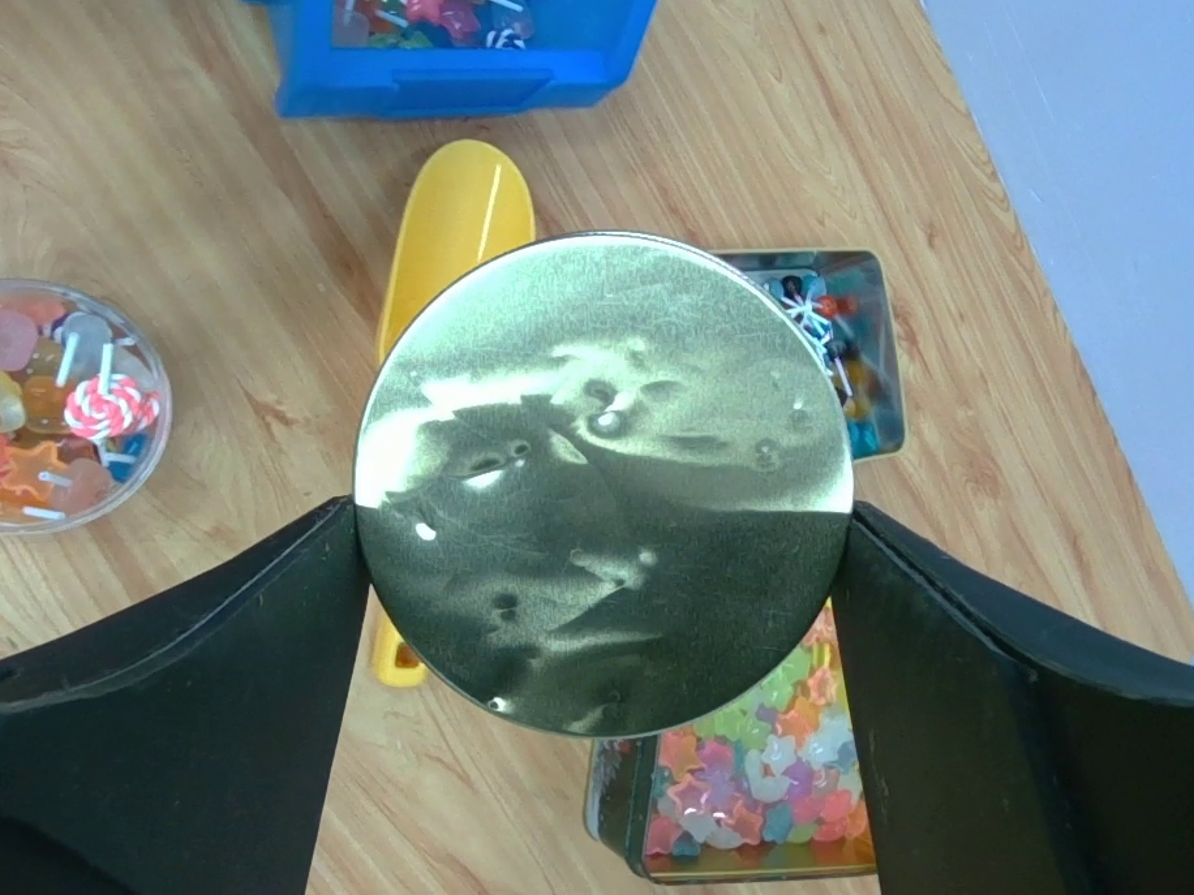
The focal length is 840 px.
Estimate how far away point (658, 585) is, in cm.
13.4
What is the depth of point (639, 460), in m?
0.13
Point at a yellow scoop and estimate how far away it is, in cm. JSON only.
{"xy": [467, 222], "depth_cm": 35.6}
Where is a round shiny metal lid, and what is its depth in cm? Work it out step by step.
Location: (606, 460)
Endpoints: (524, 247), (683, 723)
Apparent size = √((683 - 524)² + (723 - 247)²) = 502 px
Real size ≈ 8.1 cm
Depth = focal length · real size / apparent size = 840 · 8.1 / 502 = 13.6 cm
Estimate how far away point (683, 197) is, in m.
0.46
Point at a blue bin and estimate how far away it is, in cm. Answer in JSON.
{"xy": [391, 95], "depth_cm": 34.1}
